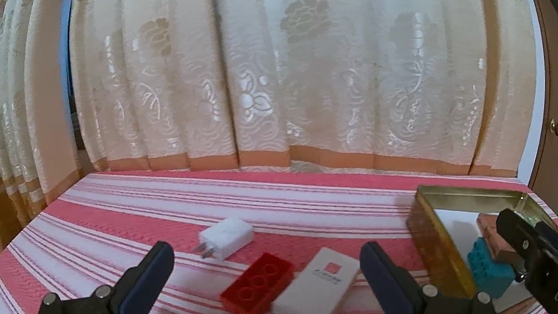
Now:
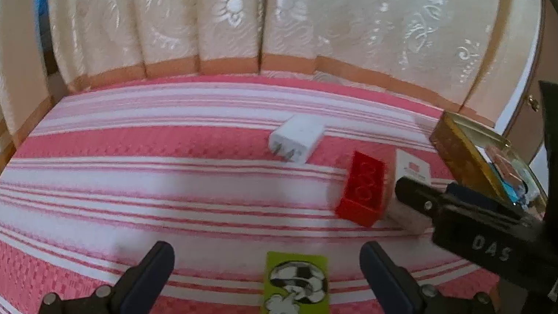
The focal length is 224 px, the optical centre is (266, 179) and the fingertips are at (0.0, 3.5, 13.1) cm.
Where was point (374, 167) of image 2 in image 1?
[278, 269]
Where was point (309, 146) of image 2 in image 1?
[223, 247]
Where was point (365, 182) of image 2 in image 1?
[255, 283]
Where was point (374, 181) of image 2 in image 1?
[268, 283]
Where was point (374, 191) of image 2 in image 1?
[261, 292]
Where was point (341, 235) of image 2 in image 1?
out of view
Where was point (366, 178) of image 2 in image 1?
[260, 280]
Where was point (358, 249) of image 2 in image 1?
out of view
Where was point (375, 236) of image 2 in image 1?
out of view
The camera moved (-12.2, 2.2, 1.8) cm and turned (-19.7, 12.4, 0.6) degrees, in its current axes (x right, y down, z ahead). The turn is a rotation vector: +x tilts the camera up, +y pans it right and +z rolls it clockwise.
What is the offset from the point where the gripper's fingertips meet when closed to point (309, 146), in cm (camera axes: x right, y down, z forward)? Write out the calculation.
In image 1: (223, 247)
Lens distortion: small
Without the rotation = (223, 247) rotated by (19.7, -12.4, -0.6) degrees = (173, 170)
Shift in x = 173 − 309 = -136 px
Pixels from centre = 173 − 266 = -93 px
Depth = (focal length × move right − pixels from centre × move ahead) ÷ shift = (224 × (-12.2) − (-93) × 1.8) ÷ (-136) = (-2732.8 − (-167.4)) ÷ (-136) = -2565.4 ÷ (-136) = 18.9 cm
Right of the camera = (x − centre x) × depth ÷ focal length = (309 − 266) × 18.9 ÷ 224 = 3.6 cm
Down from the camera = (y − centre y) × depth ÷ focal length = (146 − 179) × 18.9 ÷ 224 = -2.8 cm
From the fingertips = (right, down, depth) − fingertips = (3.6, -2.8, 18.9) − (0.0, 3.5, 13.1) = (3.6, -6.3, 5.8) cm
Between the fingers? no
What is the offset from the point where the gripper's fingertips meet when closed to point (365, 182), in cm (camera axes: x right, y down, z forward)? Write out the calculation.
In image 1: (255, 283)
Lens distortion: small
Without the rotation = (255, 283) rotated by (19.7, -12.4, -0.6) degrees = (209, 201)
Shift in x = 209 − 365 = -156 px
Pixels from centre = 209 − 266 = -57 px
Depth = (focal length × move right − pixels from centre × move ahead) ÷ shift = (224 × (-12.2) − (-57) × 1.8) ÷ (-156) = (-2732.8 − (-102.6)) ÷ (-156) = -2630.2 ÷ (-156) = 16.9 cm
Right of the camera ≈ 8.0 cm
Down from the camera ≈ 0.2 cm
From the fingertips = (right, down, depth) − fingertips = (8.0, 0.2, 16.9) − (0.0, 3.5, 13.1) = (8.0, -3.3, 3.8) cm
Between the fingers? no
